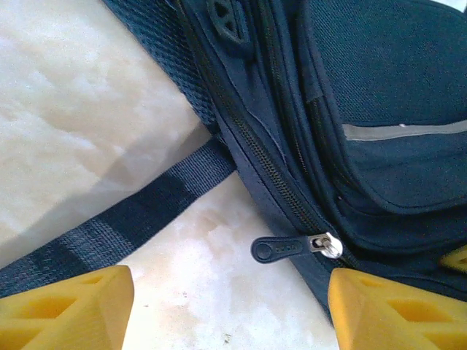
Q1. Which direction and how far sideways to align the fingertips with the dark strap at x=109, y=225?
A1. Close to 59 mm to the left.

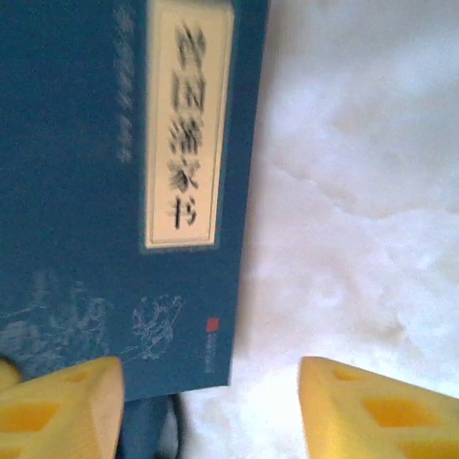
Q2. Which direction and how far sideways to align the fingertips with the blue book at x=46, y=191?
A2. Close to 58 mm to the left.

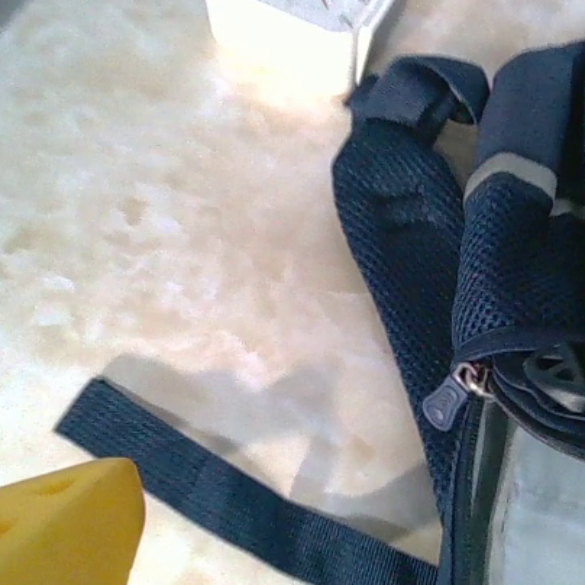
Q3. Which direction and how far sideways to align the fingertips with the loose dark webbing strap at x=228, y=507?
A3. Close to 58 mm to the left.

